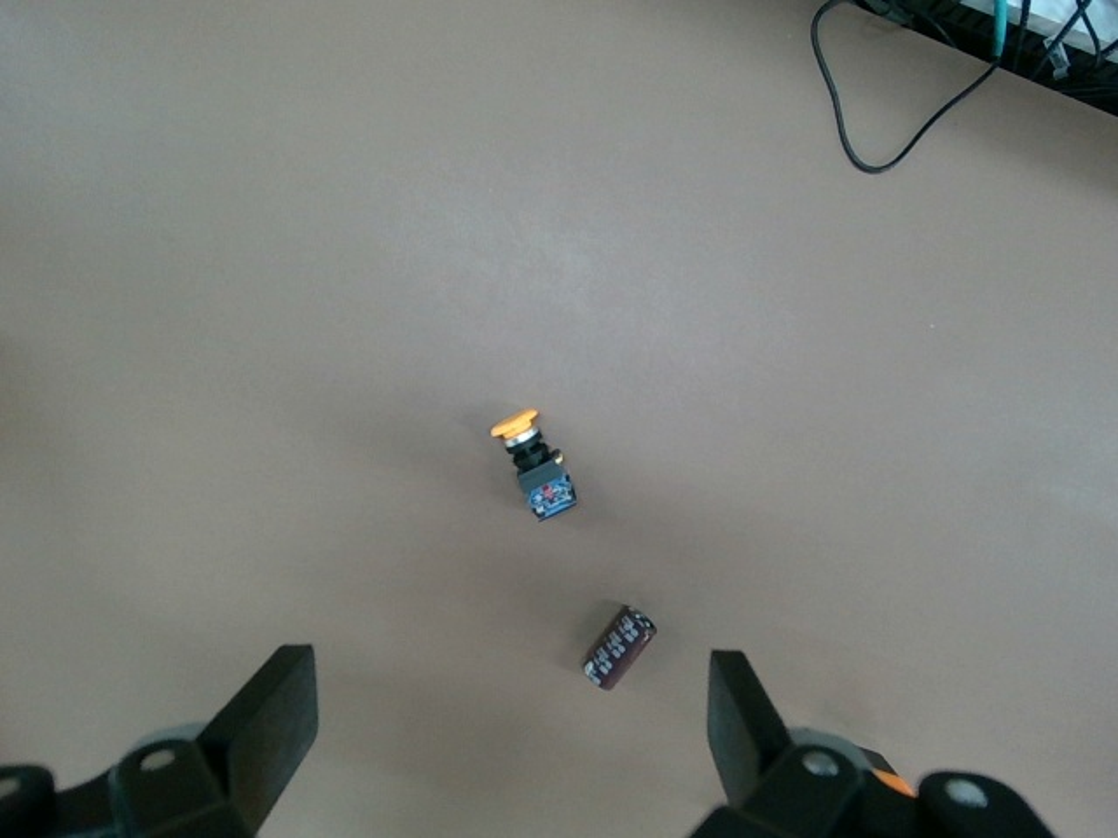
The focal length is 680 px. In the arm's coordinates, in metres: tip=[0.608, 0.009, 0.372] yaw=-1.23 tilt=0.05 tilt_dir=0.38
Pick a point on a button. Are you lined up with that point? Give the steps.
Button: pixel (533, 456)
Going straight down, the gripper lands at: (545, 468)
Offset right in the image ≈ -0.009 m
Offset up in the image ≈ 0.008 m
Image right, in the arm's axes = (cos(yaw), sin(yaw)) = (cos(-1.23), sin(-1.23)) = (0.334, -0.942)
Image up, in the arm's axes = (-sin(yaw), cos(yaw)) = (0.942, 0.334)
Move = offset right × image right + offset up × image up = -0.009 × (0.334, -0.942) + 0.008 × (0.942, 0.334) = (0.005, 0.011) m
New position = tip + move = (0.608, 0.009) + (0.005, 0.011) = (0.613, 0.020) m
Distance to move = √(0.005² + 0.011²) = 0.012 m
Lined up (within 0.02 m)? 0.012 < 0.02, so yes
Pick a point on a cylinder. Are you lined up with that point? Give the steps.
Cylinder: pixel (621, 648)
Going straight down, the gripper lands at: (545, 468)
Offset right in the image ≈ 0.056 m
Offset up in the image ≈ -0.143 m
Image right, in the arm's axes = (cos(yaw), sin(yaw)) = (cos(-1.23), sin(-1.23)) = (0.334, -0.942)
Image up, in the arm's axes = (-sin(yaw), cos(yaw)) = (0.942, 0.334)
Move = offset right × image right + offset up × image up = 0.056 × (0.334, -0.942) + (-0.143) × (0.942, 0.334) = (-0.116, -0.101) m
New position = tip + move = (0.608, 0.009) + (-0.116, -0.101) = (0.492, -0.092) m
Distance to move = √((-0.116)² + (-0.101)²) = 0.154 m
Lined up (within 0.02 m)? 0.154 ≥ 0.02, so no
